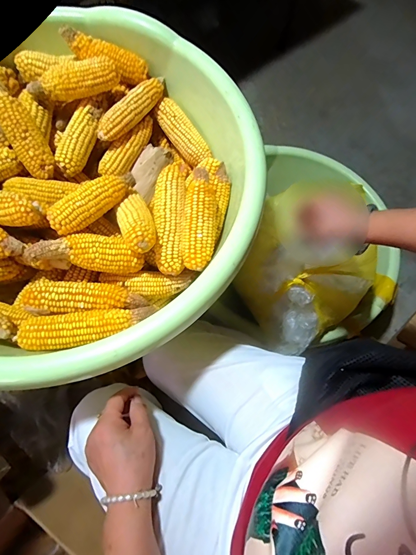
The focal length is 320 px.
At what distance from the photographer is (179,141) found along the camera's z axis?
1.806ft

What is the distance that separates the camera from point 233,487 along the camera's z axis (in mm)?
350

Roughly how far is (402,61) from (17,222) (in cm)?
158.9

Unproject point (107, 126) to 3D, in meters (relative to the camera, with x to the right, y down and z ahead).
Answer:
(-0.158, -0.236, 0.497)

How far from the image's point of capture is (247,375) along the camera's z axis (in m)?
0.433

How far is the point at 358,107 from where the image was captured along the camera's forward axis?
1.302 m

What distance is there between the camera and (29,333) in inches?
15.24

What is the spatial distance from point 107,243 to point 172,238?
89 mm

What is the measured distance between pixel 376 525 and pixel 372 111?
1524mm

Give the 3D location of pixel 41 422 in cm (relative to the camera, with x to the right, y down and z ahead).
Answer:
(-35.3, 30.7, 67.4)

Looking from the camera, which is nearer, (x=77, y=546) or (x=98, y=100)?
(x=98, y=100)

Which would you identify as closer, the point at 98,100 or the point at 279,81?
the point at 98,100

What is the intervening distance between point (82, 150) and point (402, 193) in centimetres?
117.8

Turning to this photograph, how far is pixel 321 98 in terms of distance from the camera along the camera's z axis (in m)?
1.244

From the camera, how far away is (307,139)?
4.295 feet

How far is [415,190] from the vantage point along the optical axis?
48.36 inches

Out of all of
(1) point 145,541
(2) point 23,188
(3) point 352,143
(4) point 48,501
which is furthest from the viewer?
(3) point 352,143

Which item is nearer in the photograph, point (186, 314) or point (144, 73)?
point (186, 314)

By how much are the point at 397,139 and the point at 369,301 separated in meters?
0.876

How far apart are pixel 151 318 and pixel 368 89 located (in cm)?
145.8

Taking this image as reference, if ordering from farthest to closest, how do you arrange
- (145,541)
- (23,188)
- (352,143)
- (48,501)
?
1. (352,143)
2. (48,501)
3. (23,188)
4. (145,541)

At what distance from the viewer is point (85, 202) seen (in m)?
0.428

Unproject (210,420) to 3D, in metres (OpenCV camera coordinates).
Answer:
(0.004, 0.211, 0.468)
